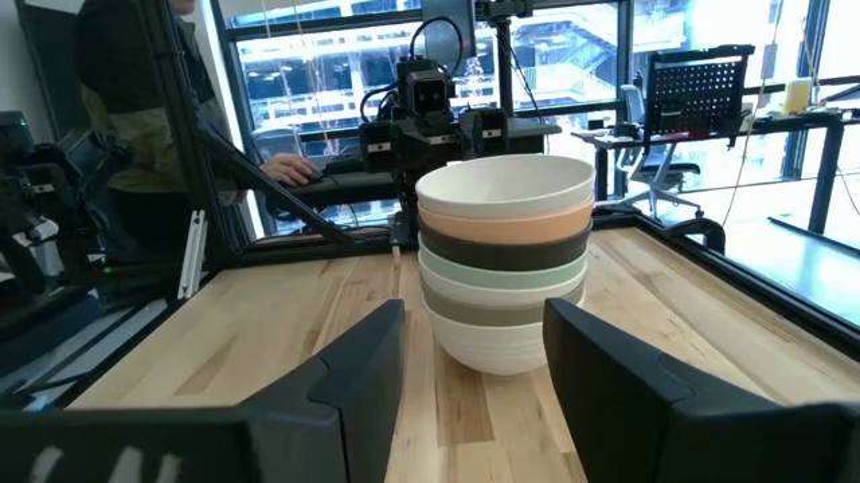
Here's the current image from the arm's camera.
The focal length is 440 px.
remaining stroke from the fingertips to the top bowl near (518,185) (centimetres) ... 32.6
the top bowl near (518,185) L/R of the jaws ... right
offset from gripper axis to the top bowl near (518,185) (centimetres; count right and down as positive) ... (6.8, 4.4)
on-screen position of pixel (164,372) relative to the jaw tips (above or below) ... below
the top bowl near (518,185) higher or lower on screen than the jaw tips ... higher
